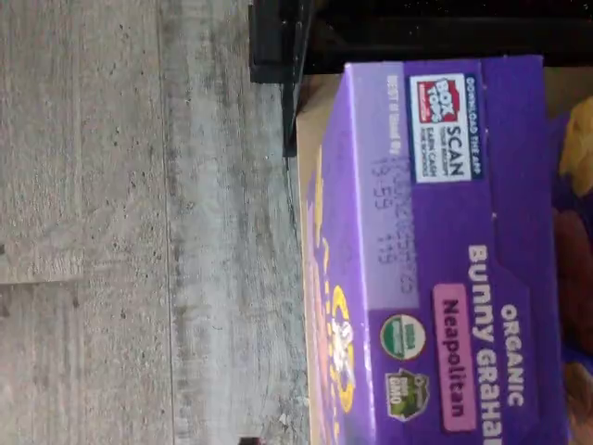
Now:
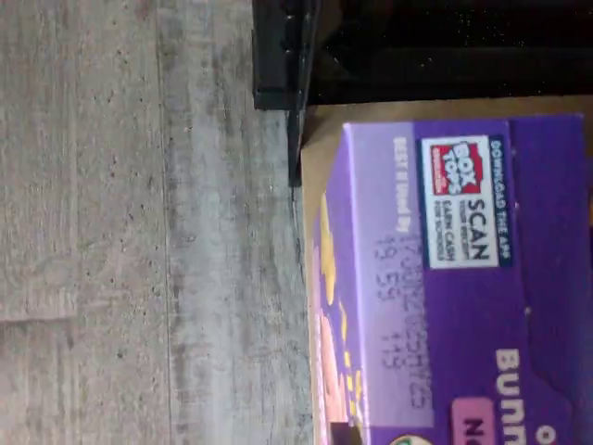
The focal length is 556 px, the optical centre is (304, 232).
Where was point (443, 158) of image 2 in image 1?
[427, 92]
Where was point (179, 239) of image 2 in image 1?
[179, 206]
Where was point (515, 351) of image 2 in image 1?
[484, 247]
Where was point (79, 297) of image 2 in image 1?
[84, 260]
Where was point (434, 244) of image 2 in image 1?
[419, 163]
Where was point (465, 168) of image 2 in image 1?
[445, 100]
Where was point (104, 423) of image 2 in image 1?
[109, 377]
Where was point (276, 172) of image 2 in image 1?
[271, 143]
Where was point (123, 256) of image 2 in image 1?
[126, 221]
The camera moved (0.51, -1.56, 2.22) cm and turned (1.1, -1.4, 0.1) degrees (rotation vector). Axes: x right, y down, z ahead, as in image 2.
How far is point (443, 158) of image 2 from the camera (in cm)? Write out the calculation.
In image 1: (427, 92)
Lens distortion: small
With the camera's turn undone = (427, 92) rotated by (-1.1, 1.4, -0.1) degrees = (440, 102)
Disparity in y = 102 - 158 = -56 px
Pixels from centre = 102 - 232 = -130 px
Depth = (focal length × move down - pixels from centre × move ahead) / disparity = (556 × (-1.56) - (-130) × 2.22) / (-56) = (-867.36 - (-288.6)) / (-56) = -578.76 / (-56) = 10.3 cm
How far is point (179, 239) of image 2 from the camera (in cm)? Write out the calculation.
In image 1: (179, 206)
Lens distortion: small
With the camera's turn undone = (179, 206) rotated by (-1.1, 1.4, -0.1) degrees = (193, 217)
Disparity in y = 217 - 239 = -22 px
Pixels from centre = 217 - 232 = -15 px
Depth = (focal length × move down - pixels from centre × move ahead) / disparity = (556 × (-1.56) - (-15) × 2.22) / (-22) = (-867.36 - (-33.3)) / (-22) = -834.06 / (-22) = 37.9 cm
